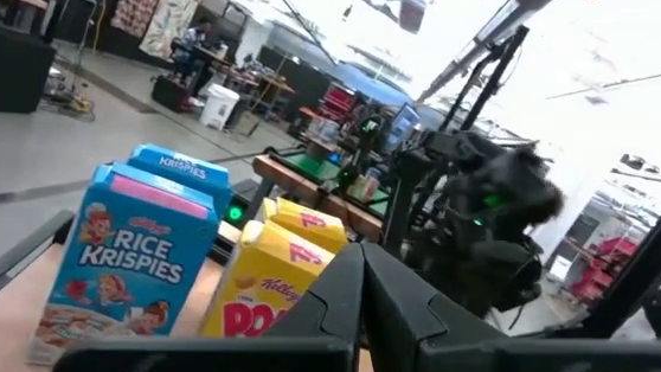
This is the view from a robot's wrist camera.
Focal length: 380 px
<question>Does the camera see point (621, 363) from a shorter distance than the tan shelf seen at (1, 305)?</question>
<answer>Yes.</answer>
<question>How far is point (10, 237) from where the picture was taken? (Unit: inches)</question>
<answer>68.7 in.</answer>
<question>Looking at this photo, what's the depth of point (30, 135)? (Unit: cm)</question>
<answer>271.2 cm.</answer>
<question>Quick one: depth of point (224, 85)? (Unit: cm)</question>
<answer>546.1 cm.</answer>
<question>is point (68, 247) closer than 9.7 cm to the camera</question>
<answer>No.</answer>
